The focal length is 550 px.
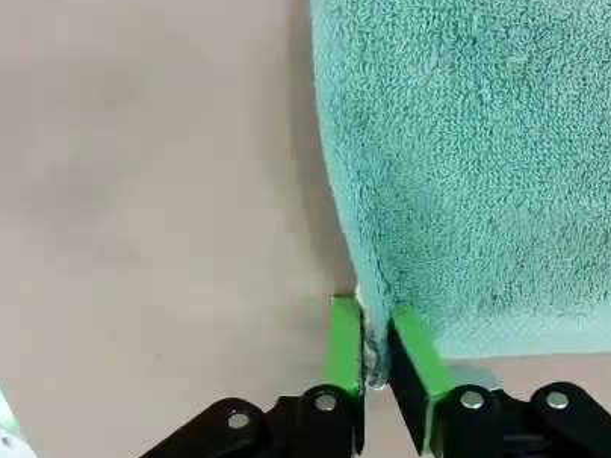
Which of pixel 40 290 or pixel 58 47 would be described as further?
pixel 40 290

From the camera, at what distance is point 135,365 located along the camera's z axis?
0.18 meters

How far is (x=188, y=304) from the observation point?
16.3cm

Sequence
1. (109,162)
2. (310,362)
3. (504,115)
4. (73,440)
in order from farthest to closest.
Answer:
1. (73,440)
2. (310,362)
3. (109,162)
4. (504,115)

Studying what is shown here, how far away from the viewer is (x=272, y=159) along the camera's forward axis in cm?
13.9

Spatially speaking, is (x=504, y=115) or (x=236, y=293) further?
(x=236, y=293)

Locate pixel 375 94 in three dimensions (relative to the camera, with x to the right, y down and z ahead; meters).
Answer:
(0.016, -0.032, 0.126)

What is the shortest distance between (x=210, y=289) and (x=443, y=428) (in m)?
0.08

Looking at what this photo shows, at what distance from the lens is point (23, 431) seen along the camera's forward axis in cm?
20.9

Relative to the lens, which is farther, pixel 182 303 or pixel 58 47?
pixel 182 303

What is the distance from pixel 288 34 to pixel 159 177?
0.171ft

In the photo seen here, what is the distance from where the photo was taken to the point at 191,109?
13.6 cm

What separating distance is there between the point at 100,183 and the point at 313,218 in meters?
0.06

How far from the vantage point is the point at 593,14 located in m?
0.11

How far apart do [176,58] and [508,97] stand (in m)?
0.08

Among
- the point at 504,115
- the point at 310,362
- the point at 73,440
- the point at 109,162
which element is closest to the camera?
the point at 504,115

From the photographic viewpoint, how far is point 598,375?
0.512 feet

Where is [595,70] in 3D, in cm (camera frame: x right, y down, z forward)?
(7.0, -3.8, 11.6)

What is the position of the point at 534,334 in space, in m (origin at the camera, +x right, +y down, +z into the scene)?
(0.064, 0.031, 0.145)

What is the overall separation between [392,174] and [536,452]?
0.240ft

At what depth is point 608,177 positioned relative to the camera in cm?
12.7

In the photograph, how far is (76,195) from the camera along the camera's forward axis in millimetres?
152

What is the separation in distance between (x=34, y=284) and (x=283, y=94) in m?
0.11
